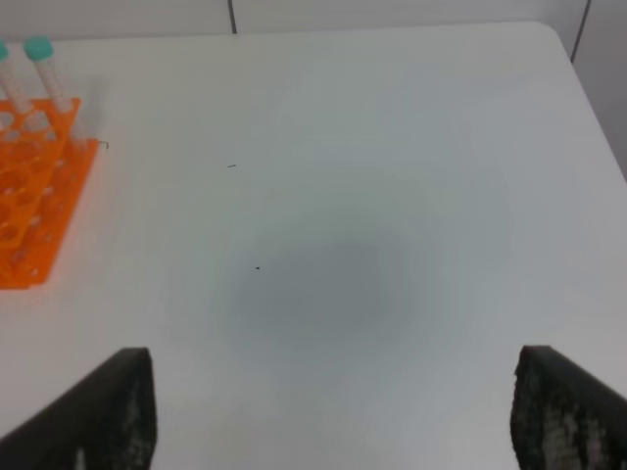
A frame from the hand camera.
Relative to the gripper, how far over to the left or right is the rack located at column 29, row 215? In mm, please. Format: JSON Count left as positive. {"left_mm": 215}
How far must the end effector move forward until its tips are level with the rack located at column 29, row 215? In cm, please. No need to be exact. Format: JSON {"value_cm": 32}
